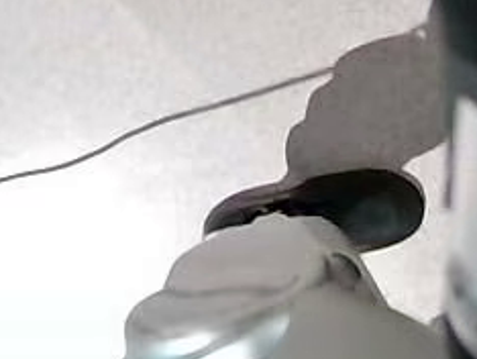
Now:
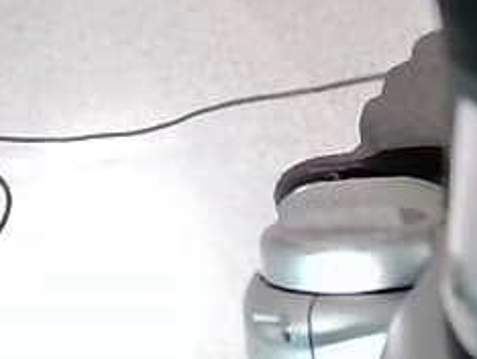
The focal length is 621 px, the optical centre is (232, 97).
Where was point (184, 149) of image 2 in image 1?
[104, 189]
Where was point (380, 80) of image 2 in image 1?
[303, 105]
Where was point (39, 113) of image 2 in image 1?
out of view
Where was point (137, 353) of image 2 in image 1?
out of view
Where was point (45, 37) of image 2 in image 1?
out of view
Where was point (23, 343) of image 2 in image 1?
out of view
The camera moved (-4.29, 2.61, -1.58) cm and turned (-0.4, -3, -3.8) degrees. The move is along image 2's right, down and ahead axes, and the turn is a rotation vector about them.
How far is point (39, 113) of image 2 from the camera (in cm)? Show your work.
In image 1: out of view, so can't triangulate
Depth by eye ≈ 60.9 cm
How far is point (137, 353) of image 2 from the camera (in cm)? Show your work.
In image 1: out of view, so can't triangulate
Depth by eye ≈ 56.3 cm
